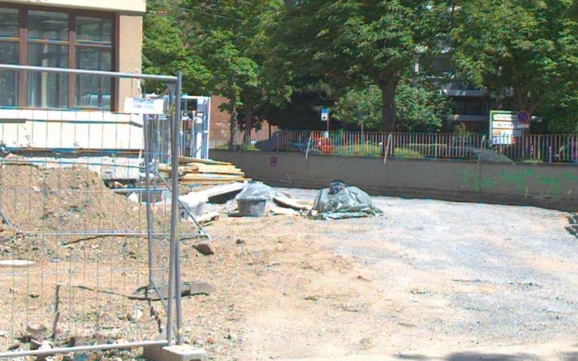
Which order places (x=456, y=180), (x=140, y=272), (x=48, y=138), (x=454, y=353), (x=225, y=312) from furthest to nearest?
(x=456, y=180) > (x=48, y=138) > (x=140, y=272) > (x=225, y=312) > (x=454, y=353)

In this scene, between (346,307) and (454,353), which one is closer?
(454,353)

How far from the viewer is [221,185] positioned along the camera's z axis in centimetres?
3097

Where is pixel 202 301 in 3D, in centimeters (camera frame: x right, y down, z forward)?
(-85, 113, 1094)

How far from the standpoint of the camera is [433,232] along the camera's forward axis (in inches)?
807

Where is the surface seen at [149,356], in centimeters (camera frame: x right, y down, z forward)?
(-103, 123, 819)

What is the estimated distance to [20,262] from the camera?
13684mm

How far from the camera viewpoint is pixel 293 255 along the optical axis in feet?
51.5

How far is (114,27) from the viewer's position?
29369 millimetres

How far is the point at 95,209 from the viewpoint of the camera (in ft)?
55.7

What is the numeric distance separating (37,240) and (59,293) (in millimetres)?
3154

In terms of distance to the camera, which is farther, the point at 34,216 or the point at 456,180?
the point at 456,180

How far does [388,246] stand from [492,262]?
242 cm

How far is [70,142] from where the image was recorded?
93.3ft

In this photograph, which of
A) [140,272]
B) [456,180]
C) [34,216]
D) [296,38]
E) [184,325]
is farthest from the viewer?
[296,38]

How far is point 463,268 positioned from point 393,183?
1991cm

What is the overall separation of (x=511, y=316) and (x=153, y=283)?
3.64 meters

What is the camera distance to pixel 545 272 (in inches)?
574

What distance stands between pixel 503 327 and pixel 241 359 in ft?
9.70

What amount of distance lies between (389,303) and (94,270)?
12.8 ft

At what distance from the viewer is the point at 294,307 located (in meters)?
10.7

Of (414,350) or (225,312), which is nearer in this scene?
(414,350)

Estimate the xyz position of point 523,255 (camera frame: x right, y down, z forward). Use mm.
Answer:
(3554, 1085, 16738)
